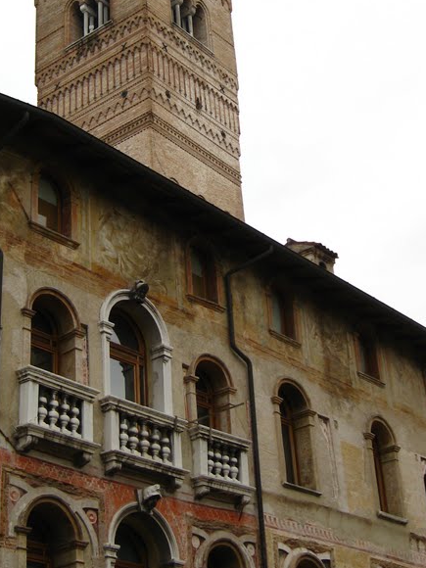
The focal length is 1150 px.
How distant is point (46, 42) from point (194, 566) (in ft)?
122

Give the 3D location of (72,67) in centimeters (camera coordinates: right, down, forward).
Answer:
(-602, -932, 4870)

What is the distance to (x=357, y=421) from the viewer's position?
2293 cm

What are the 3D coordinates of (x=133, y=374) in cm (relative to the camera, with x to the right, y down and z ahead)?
(-128, 145, 1850)

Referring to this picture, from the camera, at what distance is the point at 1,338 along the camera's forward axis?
1583cm

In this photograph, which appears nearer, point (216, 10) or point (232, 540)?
point (232, 540)

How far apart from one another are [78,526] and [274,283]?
7.72m

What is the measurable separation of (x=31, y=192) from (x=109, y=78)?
3036 cm

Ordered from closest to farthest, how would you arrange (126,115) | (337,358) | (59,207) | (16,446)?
1. (16,446)
2. (59,207)
3. (337,358)
4. (126,115)

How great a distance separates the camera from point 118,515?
54.0 feet

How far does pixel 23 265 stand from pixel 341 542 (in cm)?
816

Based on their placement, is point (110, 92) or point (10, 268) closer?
point (10, 268)

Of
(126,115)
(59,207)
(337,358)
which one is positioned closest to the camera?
(59,207)

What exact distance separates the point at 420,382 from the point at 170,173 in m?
19.7

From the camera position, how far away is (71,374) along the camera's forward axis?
667 inches

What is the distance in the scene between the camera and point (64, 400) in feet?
53.2

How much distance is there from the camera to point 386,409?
79.1 ft

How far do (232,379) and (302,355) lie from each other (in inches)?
99.2

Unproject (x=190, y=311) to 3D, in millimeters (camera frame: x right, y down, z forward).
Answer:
(-386, 475, 19655)

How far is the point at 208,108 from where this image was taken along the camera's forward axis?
4837cm

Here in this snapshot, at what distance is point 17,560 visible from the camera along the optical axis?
48.8 feet

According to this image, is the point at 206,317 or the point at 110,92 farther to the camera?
the point at 110,92

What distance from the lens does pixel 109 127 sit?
4586 centimetres
